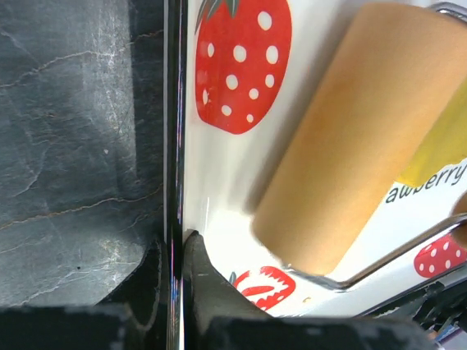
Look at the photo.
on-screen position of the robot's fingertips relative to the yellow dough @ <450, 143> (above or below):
below
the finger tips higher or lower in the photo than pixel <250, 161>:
lower
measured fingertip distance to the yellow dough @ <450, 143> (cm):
17.5
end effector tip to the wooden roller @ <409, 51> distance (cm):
10.7
